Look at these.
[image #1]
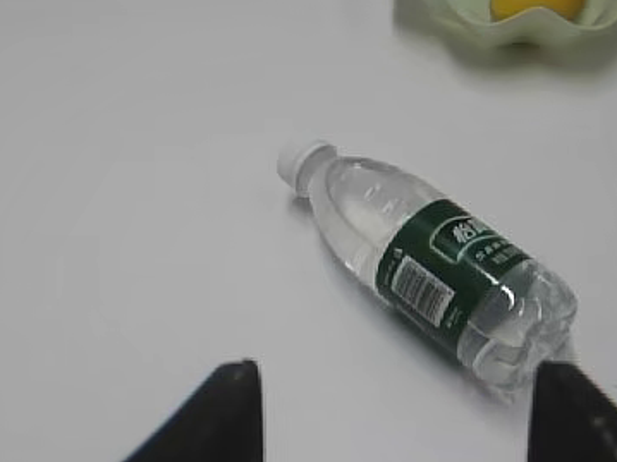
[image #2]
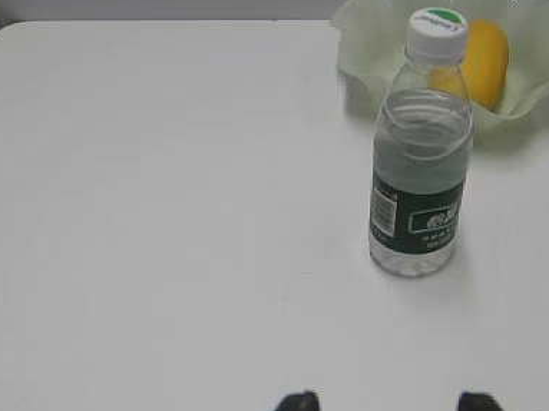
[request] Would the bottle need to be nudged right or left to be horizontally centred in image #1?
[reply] left
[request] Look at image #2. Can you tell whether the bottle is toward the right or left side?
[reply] right
